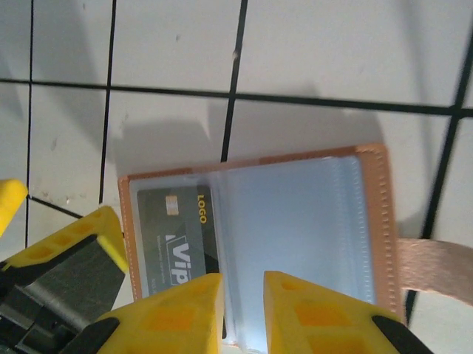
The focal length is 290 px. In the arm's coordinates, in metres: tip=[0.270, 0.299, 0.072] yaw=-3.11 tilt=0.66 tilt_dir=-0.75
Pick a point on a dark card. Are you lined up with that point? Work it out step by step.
Dark card: at (179, 247)
Spot straight below the gripper: (294, 250)
Offset right in the image ≈ -0.069 m
Offset up in the image ≈ -0.006 m
Image right, in the arm's axes = (cos(yaw), sin(yaw)) = (cos(-3.11), sin(-3.11)) = (-1.000, -0.032)
Image up, in the arm's axes = (-sin(yaw), cos(yaw)) = (0.032, -1.000)
Move = offset right · image right + offset up · image up = -0.069 · (-1.000, -0.032) + (-0.006) · (0.032, -1.000) = (0.069, 0.008) m
Goal = tip + move = (0.270, 0.299) + (0.069, 0.008) = (0.339, 0.307) m
Distance to move = √(0.069² + 0.008²) = 0.069 m
Lined up (within 0.02 m)? 0.069 ≥ 0.02, so no
